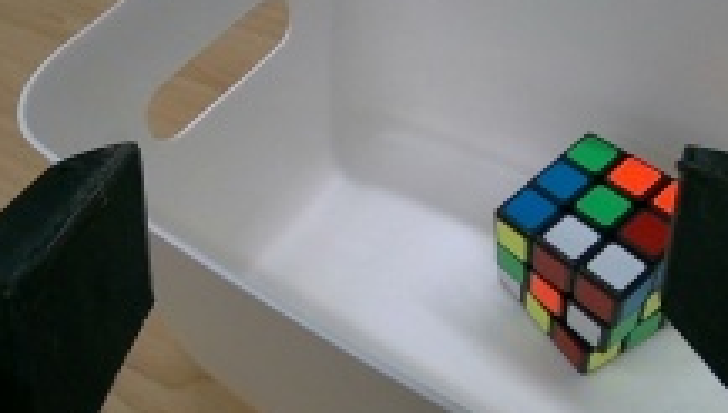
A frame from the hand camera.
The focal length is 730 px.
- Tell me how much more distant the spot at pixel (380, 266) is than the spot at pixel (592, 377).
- Roughly 0.048 m.
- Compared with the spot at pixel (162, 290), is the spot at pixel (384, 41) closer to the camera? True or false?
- False.
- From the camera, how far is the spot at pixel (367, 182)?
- Roughly 0.370 m.
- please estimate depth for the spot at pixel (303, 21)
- Roughly 0.322 m.
